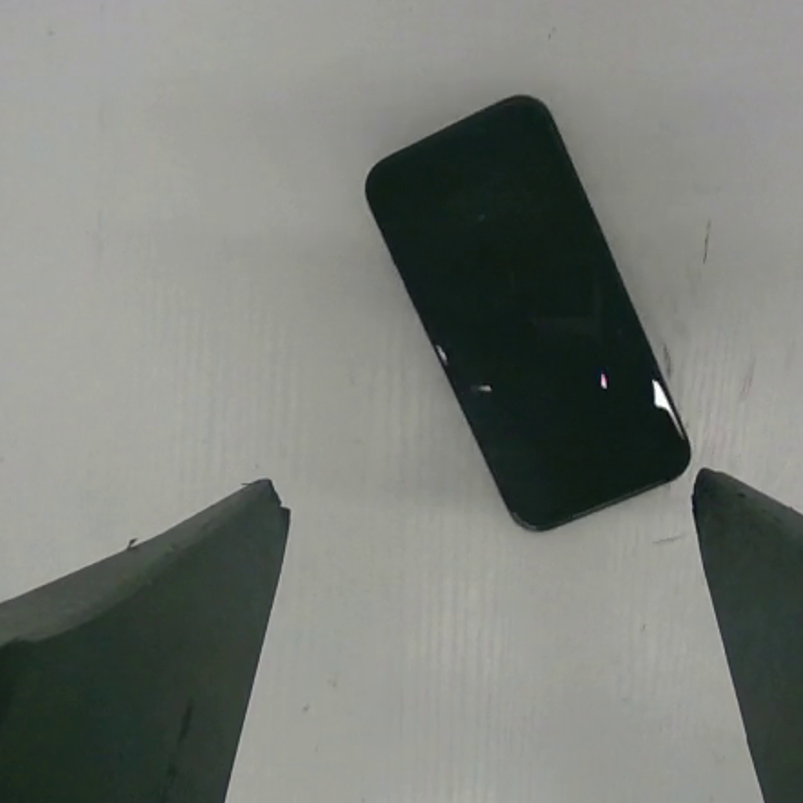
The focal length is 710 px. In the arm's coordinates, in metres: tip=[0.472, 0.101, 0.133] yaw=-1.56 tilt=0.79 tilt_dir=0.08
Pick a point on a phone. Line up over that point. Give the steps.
Phone: pixel (482, 213)
Going straight down, the gripper lands at: (515, 427)
Offset right in the image ≈ -0.011 m
Offset up in the image ≈ 0.075 m
Image right, in the arm's axes = (cos(yaw), sin(yaw)) = (cos(-1.56), sin(-1.56)) = (0.011, -1.000)
Image up, in the arm's axes = (-sin(yaw), cos(yaw)) = (1.000, 0.011)
Move = offset right · image right + offset up · image up = -0.011 · (0.011, -1.000) + 0.075 · (1.000, 0.011) = (0.075, 0.012) m
Goal = tip + move = (0.472, 0.101) + (0.075, 0.012) = (0.547, 0.113) m
Distance to move = √(0.075² + 0.012²) = 0.076 m
Lined up to begin with (within 0.02 m)? 0.076 ≥ 0.02, so no
